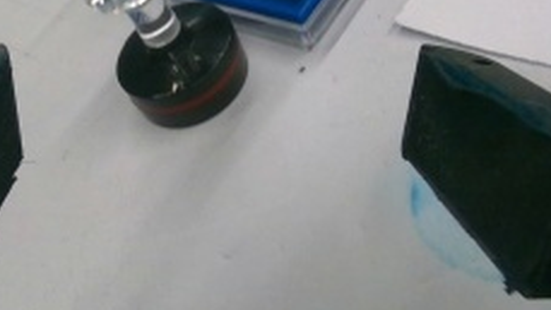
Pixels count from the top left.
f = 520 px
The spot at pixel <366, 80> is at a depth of 20.0 centimeters.
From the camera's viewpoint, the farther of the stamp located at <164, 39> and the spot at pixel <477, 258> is the stamp located at <164, 39>.
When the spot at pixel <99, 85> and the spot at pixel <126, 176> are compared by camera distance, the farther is the spot at pixel <99, 85>.
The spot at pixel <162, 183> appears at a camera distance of 20.1 centimeters.
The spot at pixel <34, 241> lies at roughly 20.3 centimeters from the camera.
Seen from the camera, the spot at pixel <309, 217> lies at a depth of 17.8 centimeters.
